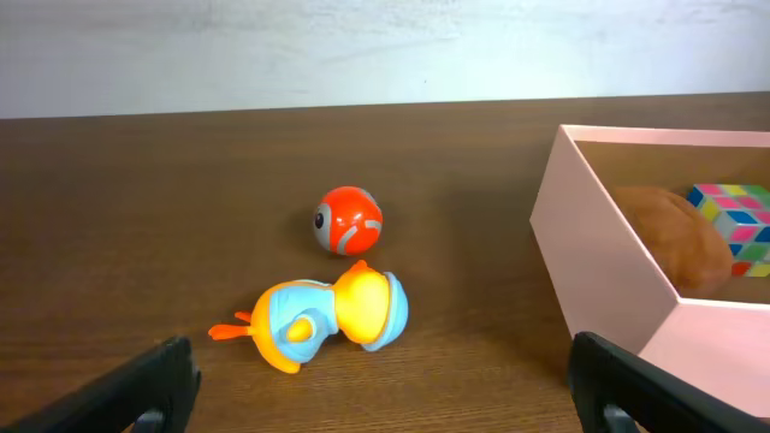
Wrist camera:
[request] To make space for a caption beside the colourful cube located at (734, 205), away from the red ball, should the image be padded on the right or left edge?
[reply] Right
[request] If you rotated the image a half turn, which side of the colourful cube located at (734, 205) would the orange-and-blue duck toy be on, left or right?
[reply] Right
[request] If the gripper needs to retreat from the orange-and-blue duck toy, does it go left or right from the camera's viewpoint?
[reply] Right
